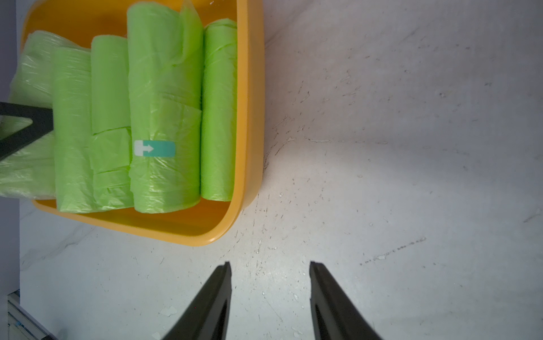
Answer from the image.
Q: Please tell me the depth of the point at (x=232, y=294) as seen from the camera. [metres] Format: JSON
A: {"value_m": 0.221}
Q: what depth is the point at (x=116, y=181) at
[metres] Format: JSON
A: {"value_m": 0.149}
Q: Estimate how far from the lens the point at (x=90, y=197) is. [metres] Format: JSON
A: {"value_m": 0.163}
